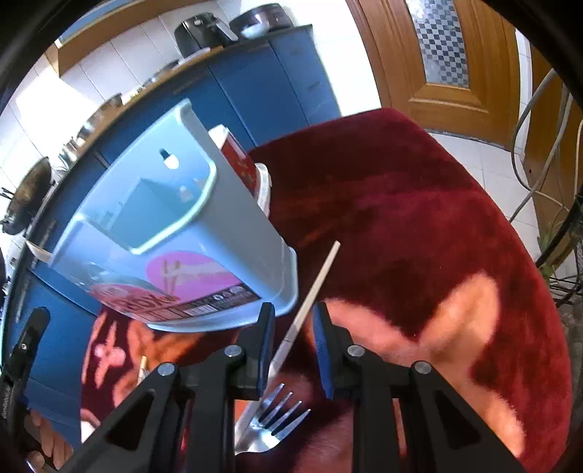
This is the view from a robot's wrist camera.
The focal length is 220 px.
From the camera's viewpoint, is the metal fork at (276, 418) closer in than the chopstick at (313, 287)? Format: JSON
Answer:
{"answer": true}
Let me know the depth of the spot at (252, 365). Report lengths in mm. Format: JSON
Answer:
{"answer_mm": 74}
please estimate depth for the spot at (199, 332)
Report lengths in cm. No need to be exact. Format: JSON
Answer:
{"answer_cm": 18}
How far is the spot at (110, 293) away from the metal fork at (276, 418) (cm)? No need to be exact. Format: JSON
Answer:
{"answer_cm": 14}
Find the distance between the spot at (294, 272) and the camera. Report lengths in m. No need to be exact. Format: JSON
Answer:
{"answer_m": 0.17}
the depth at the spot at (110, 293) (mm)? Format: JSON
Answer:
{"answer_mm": 121}
